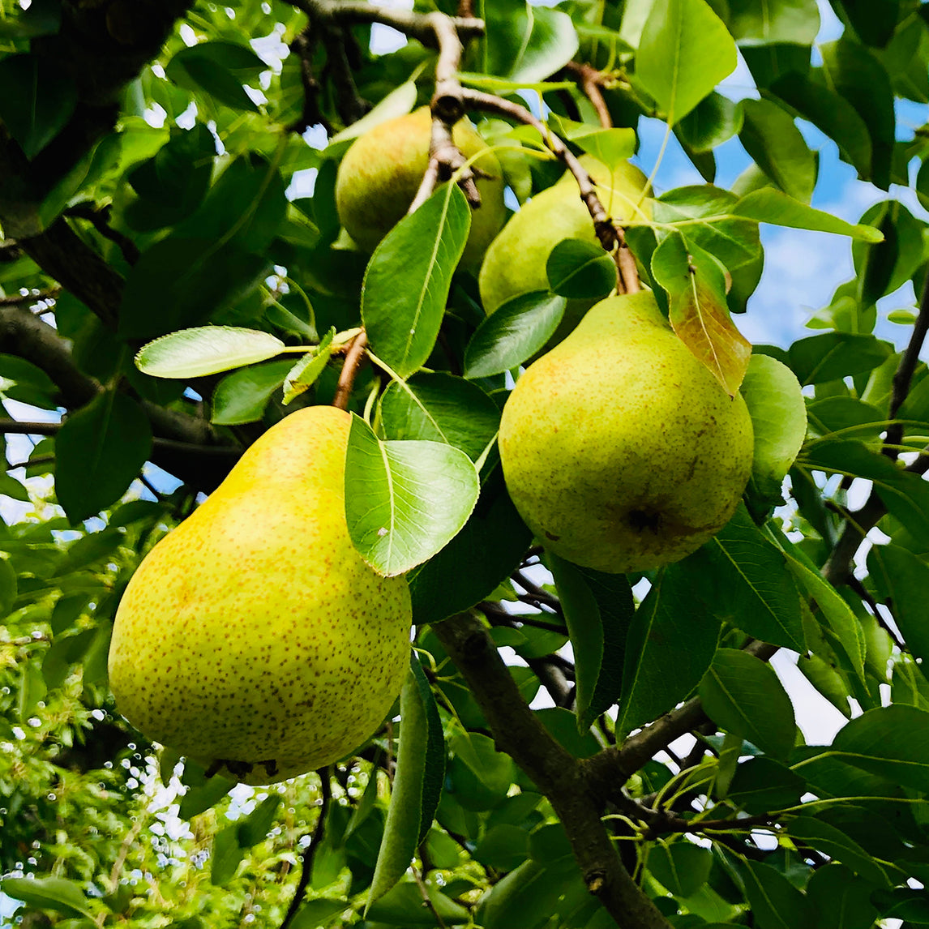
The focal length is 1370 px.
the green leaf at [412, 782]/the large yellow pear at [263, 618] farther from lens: the green leaf
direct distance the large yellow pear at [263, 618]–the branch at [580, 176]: 17.3 cm
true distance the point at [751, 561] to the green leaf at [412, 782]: 12.8 cm
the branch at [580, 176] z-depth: 41.7 cm
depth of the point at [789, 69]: 48.0 cm
